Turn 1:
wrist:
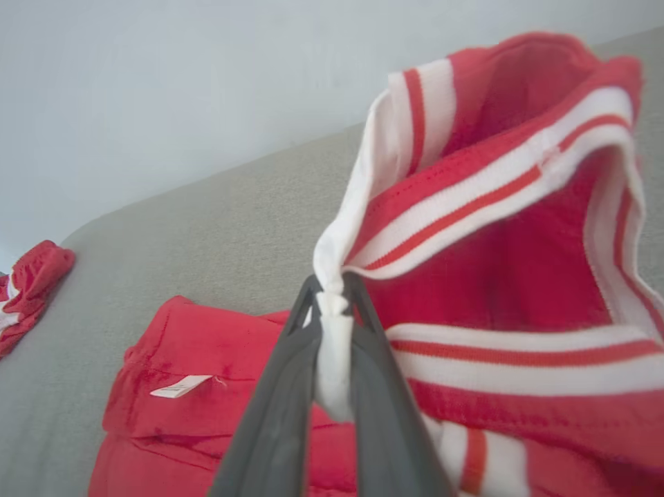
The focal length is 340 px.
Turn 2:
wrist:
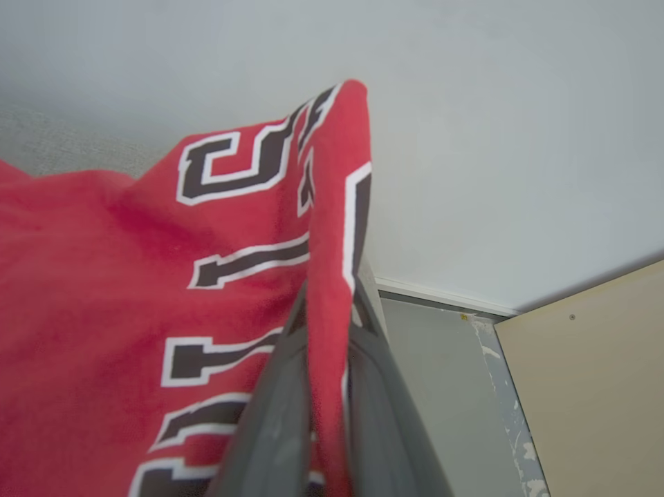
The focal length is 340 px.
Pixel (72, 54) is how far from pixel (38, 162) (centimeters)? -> 13.9
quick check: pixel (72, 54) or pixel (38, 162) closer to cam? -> pixel (38, 162)
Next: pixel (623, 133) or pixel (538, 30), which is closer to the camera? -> pixel (538, 30)
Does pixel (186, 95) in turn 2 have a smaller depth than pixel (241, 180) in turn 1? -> yes
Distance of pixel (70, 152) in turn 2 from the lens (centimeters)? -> 21.6
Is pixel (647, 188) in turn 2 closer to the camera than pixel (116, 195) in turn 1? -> yes
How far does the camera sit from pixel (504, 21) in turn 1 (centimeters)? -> 44.2
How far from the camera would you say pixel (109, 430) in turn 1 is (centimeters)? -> 25.4
